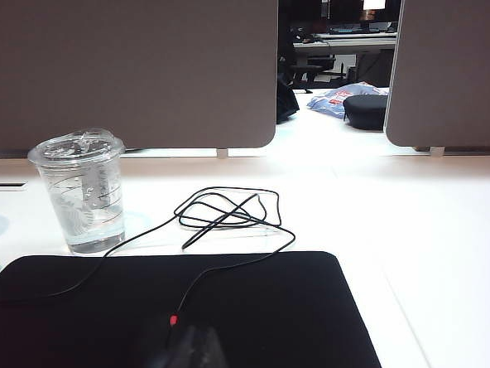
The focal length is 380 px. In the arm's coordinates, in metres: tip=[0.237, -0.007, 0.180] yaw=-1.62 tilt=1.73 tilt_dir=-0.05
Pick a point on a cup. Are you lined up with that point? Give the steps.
Cup: at (78, 163)
Going straight down, the gripper lands: below the image
Gap right in the image ≈ -0.156 m
Gap up in the image ≈ 0.282 m
Image right, in the arm's axes = (cos(yaw), sin(yaw)) = (cos(-1.62), sin(-1.62)) = (-0.049, -0.999)
Image up, in the arm's axes = (-sin(yaw), cos(yaw)) = (0.999, -0.049)
Move = gap right × image right + gap up × image up = -0.156 × (-0.049, -0.999) + 0.282 × (0.999, -0.049) = (0.289, 0.142) m
New position = tip + move = (0.237, -0.007) + (0.289, 0.142) = (0.526, 0.135) m
Length of the move = √(0.289² + 0.142²) = 0.322 m
Lined up (within 0.02 m)? 0.322 ≥ 0.02, so no
